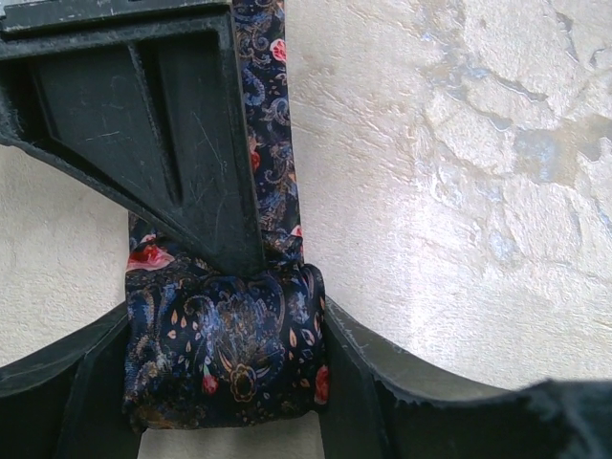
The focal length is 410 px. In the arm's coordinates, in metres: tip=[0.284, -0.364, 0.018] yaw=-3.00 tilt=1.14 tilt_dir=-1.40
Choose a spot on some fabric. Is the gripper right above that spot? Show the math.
Fabric: at (227, 363)
Spot straight below the gripper: (233, 299)
Error right in the picture ≈ 0.003 m
Error up in the picture ≈ -0.023 m
Picture right, in the arm's axes = (cos(yaw), sin(yaw)) = (cos(-3.00), sin(-3.00)) = (-0.990, -0.141)
Picture up, in the arm's axes = (-sin(yaw), cos(yaw)) = (0.141, -0.990)
Move = error right × picture right + error up × picture up = 0.003 × (-0.990, -0.141) + (-0.023) × (0.141, -0.990) = (-0.006, 0.022) m
Target = tip + move = (0.284, -0.364) + (-0.006, 0.022) = (0.278, -0.342) m
Distance to move = √((-0.006)² + 0.022²) = 0.023 m
Lined up (within 0.02 m)? 0.023 ≥ 0.02, so no
